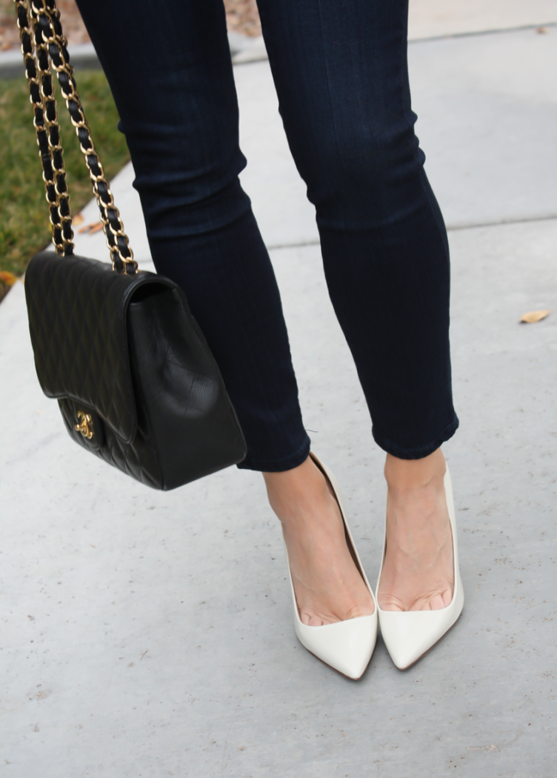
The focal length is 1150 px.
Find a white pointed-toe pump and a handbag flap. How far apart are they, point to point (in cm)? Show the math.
White pointed-toe pump: at (349, 633), depth ≈ 120.6 cm
Handbag flap: at (84, 333), depth ≈ 109.9 cm
Difference across the image ≈ 40.4 cm
Depth difference = 120.6 - 109.9 = 10.7 cm
Total distance = √(difference across the image² + depth difference²) = √(40.4² + 10.7²) = 41.8 cm
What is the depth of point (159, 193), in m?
1.10
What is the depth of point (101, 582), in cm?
135.0
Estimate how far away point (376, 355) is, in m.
1.14
